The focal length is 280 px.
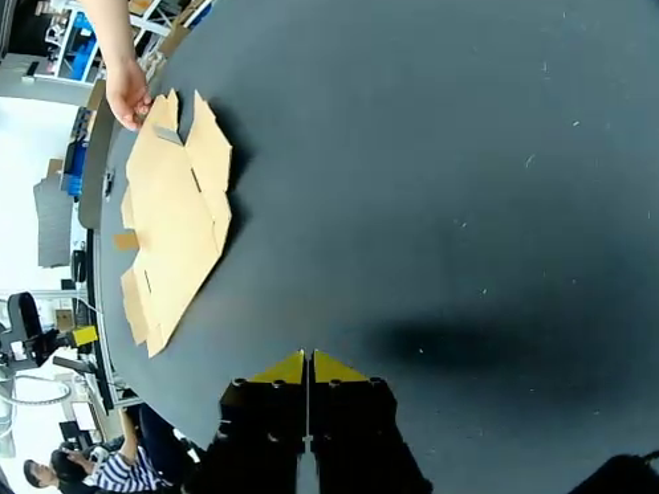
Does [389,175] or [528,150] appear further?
[389,175]

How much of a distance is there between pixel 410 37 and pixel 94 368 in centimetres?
168.4

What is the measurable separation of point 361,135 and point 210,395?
28.2 centimetres

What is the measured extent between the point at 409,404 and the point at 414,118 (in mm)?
162

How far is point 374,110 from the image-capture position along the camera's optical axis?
0.158 metres

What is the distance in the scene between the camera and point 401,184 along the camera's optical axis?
0.148m

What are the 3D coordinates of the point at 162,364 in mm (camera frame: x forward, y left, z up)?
(323, 238, -169)

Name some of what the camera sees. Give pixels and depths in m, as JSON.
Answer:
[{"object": "cardboard", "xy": [177, 221], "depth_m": 0.296}]

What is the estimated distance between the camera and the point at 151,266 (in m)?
0.341

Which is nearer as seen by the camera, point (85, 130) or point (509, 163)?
point (509, 163)

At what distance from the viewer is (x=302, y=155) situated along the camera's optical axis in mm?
188

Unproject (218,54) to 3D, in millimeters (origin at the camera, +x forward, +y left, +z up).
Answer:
(285, 142, 257)

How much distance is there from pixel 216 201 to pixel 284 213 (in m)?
0.089

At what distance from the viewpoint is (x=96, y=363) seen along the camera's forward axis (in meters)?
0.948

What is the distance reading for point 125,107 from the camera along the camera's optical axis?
0.382 meters

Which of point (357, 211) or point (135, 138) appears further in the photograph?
point (135, 138)

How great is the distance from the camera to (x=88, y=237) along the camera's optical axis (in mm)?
1043

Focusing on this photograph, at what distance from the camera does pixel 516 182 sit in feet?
0.368
